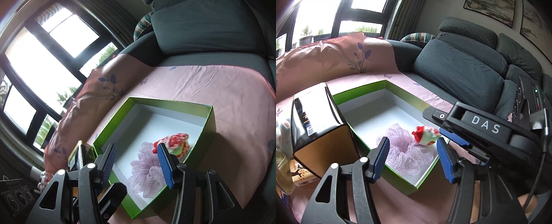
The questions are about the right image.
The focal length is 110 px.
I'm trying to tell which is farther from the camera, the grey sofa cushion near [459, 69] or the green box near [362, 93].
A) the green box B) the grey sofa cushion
B
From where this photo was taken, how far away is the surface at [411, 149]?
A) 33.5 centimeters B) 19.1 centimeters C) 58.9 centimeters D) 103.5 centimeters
B
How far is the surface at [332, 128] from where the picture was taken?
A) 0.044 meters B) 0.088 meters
B
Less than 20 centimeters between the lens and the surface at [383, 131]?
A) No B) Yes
A
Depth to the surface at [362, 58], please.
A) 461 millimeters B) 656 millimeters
A
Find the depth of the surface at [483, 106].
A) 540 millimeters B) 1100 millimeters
A
